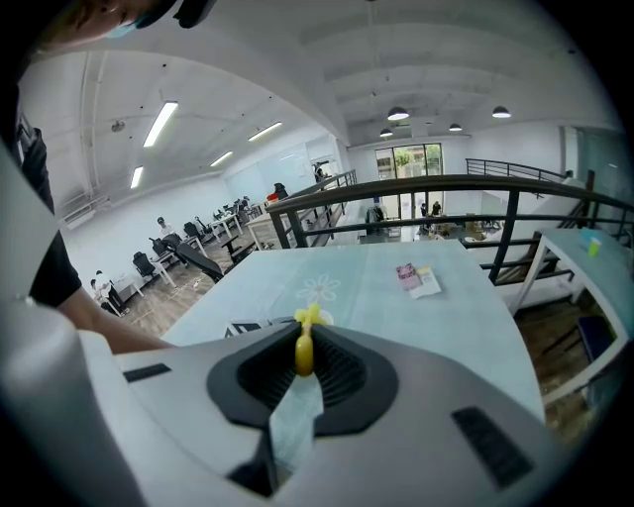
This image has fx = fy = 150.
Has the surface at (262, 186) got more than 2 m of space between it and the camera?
Yes.
